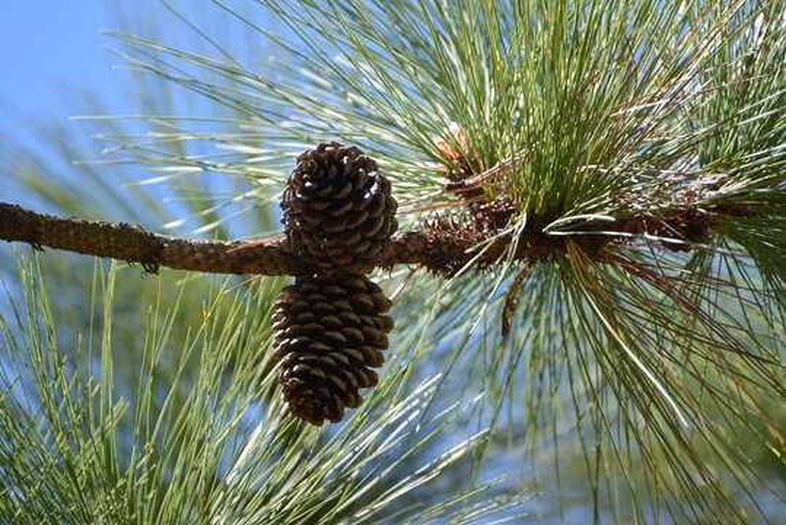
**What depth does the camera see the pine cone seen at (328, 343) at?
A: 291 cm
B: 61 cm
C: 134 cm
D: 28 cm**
C

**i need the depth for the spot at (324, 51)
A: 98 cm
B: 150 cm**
B

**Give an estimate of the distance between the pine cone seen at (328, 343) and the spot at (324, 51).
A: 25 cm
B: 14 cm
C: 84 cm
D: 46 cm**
A

